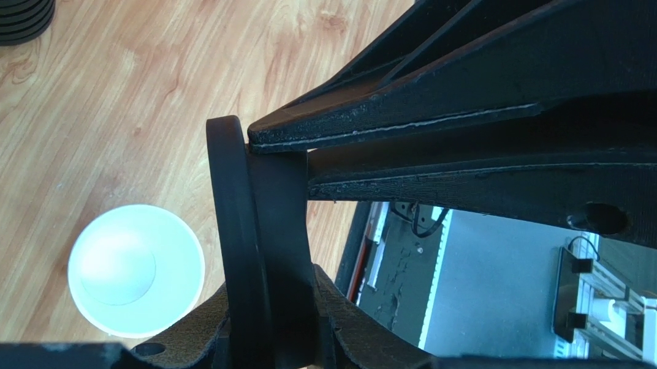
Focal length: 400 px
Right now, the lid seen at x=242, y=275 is 2.6in from the gripper tips.
